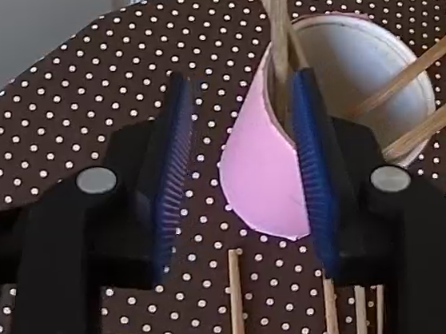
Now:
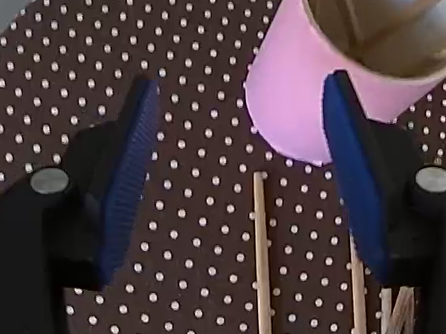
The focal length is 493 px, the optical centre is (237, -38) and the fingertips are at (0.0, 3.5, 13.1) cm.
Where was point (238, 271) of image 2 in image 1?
out of view
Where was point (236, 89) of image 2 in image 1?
[211, 168]
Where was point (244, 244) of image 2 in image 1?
[221, 317]
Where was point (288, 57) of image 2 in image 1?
[261, 138]
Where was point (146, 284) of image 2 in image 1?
out of view
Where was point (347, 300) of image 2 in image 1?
out of view
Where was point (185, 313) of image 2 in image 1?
out of view
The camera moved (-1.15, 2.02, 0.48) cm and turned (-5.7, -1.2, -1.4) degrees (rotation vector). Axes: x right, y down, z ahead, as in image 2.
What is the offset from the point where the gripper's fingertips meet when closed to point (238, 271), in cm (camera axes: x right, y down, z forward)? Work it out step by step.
Match in image 1: out of view, so can't triangulate
Depth ≈ 21.3 cm
Right of the camera ≈ 0.0 cm
Down from the camera ≈ 15.5 cm
Offset = (right, down, depth) - fingertips = (0.0, 15.5, 21.3) - (0.0, 3.5, 13.1) = (0.0, 12.0, 8.2) cm
Is that point where the fingertips would close? no
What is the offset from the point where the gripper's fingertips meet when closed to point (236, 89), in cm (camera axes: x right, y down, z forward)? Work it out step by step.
Match in image 1: (211, 168)
Lens distortion: too large to triangulate
Depth ≈ 27.6 cm
Right of the camera = (x - centre x) × depth / focal length = (236 - 237) × 27.6 / 493 = -0.1 cm
Down from the camera = (y - centre y) × depth / focal length = (89 - (-38)) × 27.6 / 493 = 7.1 cm
Offset = (right, down, depth) - fingertips = (-0.1, 7.1, 27.6) - (0.0, 3.5, 13.1) = (-0.1, 3.6, 14.5) cm
Is that point where the fingertips would close? no
